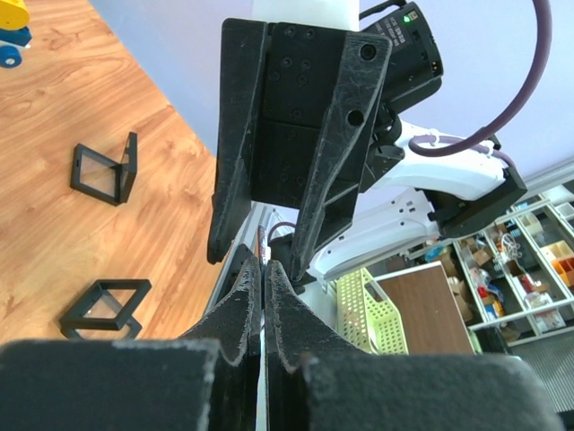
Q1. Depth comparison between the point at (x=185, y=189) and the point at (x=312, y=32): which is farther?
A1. the point at (x=185, y=189)

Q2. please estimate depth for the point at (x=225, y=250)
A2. roughly 171 millimetres

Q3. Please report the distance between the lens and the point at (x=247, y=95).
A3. roughly 191 millimetres

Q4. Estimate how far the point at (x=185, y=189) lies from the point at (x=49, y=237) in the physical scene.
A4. roughly 280 millimetres

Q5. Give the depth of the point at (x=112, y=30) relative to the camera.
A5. roughly 699 millimetres

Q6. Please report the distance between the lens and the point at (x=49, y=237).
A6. roughly 415 millimetres

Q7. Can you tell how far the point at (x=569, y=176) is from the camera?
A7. roughly 810 millimetres

